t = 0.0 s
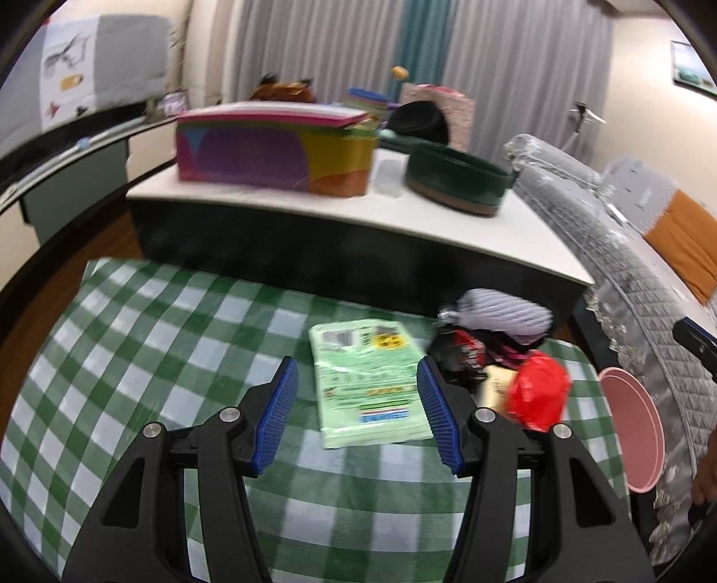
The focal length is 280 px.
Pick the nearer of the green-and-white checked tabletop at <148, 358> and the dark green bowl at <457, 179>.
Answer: The green-and-white checked tabletop.
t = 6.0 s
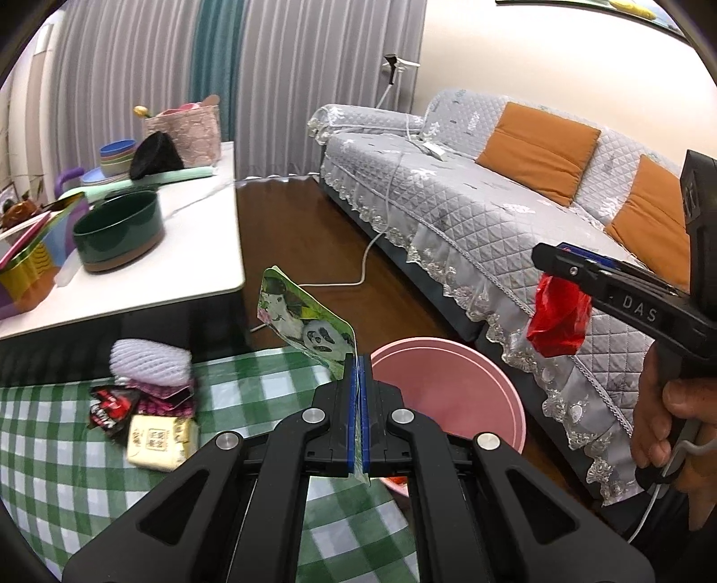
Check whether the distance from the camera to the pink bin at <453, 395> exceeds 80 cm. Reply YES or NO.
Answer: NO.
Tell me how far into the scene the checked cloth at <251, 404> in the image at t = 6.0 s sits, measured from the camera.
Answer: About 25.5 cm.
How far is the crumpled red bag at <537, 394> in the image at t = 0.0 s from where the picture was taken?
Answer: About 17.3 cm.
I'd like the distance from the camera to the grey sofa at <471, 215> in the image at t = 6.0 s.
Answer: About 61.1 cm.
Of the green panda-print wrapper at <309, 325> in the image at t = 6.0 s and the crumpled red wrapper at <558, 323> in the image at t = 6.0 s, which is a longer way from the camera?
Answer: The crumpled red wrapper.
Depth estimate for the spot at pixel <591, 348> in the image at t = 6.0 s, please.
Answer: About 36.7 cm.
